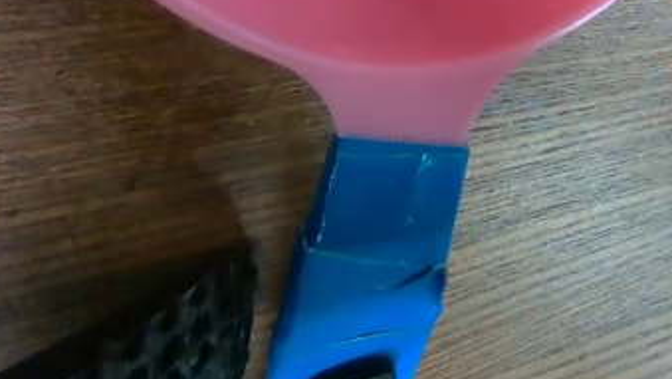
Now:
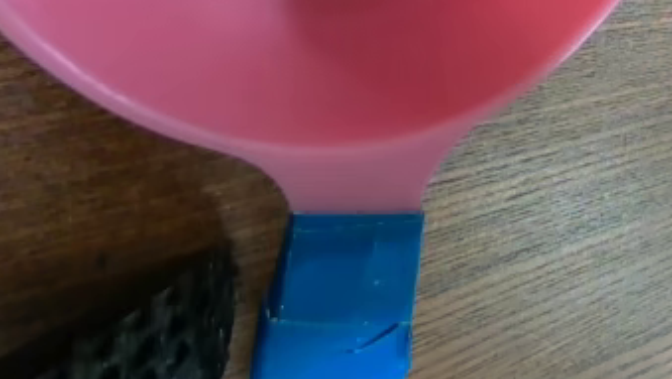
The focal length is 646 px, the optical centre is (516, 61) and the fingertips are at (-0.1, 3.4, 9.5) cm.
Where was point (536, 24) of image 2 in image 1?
out of view
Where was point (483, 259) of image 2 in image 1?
[514, 212]
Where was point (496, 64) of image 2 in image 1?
out of view
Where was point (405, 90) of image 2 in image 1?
[456, 15]
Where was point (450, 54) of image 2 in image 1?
out of view
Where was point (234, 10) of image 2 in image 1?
out of view
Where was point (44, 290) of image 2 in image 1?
[74, 209]
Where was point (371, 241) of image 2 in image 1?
[414, 172]
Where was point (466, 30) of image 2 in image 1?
out of view
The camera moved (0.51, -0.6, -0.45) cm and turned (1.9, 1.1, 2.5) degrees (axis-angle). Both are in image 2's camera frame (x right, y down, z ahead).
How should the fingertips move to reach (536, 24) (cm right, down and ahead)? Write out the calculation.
In image 1: out of view, so can't triangulate
Depth ≈ 8.3 cm
Right of the camera = (x − centre x) × depth ÷ focal length = (536 − 516) × 8.3 ÷ 646 = 0.3 cm
Down from the camera = (y − centre y) × depth ÷ focal length = (24 − 61) × 8.3 ÷ 646 = -0.5 cm
From the fingertips = (right, down, depth) − fingertips = (0.3, -0.5, 8.3) − (-0.1, 3.4, 9.5) = (0.4, -3.9, -1.2) cm
If I closed now, would that point be between the fingertips? no
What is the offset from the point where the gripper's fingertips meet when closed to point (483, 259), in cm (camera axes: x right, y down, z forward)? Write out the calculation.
In image 1: (514, 212)
Lens distortion: small
Without the rotation = (514, 212) rotated by (-1.9, -1.1, -2.5) degrees = (509, 235)
Disparity in x = 509 − 483 = 26 px
Pixels from centre = 509 − 516 = -7 px
Depth = (focal length × move right − pixels from centre × move ahead) ÷ disparity = (646 × 0.51 − (-7) × (-0.45)) ÷ 26 = (329.46 − 3.15) ÷ 26 = 326.31 ÷ 26 = 12.6 cm
Right of the camera = (x − centre x) × depth ÷ focal length = (483 − 516) × 12.6 ÷ 646 = -0.6 cm
Down from the camera = (y − centre y) × depth ÷ focal length = (259 − 61) × 12.6 ÷ 646 = 3.9 cm
From the fingertips = (right, down, depth) − fingertips = (-0.6, 3.9, 12.6) − (-0.1, 3.4, 9.5) = (-0.5, 0.5, 3.1) cm
If I closed now, would that point be between the fingertips? no
